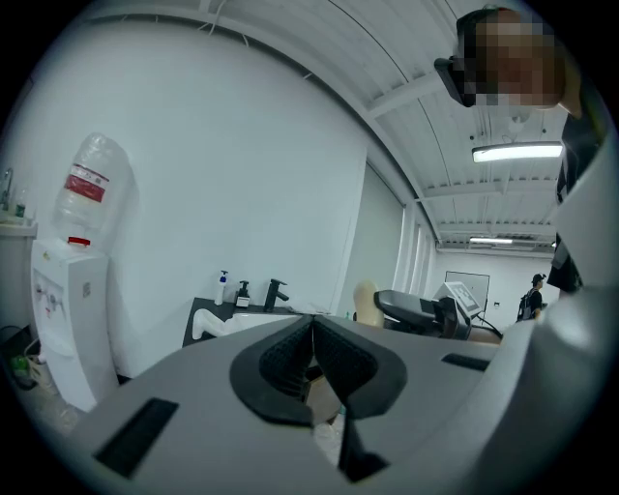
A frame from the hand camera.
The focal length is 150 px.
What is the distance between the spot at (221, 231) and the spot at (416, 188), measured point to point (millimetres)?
about 2422 millimetres
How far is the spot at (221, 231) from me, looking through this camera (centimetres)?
about 65.2 centimetres
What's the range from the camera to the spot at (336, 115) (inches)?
about 42.7 inches
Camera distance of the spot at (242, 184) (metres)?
about 0.698 metres
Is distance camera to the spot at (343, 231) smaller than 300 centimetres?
yes
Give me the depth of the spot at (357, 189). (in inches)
about 47.6 inches
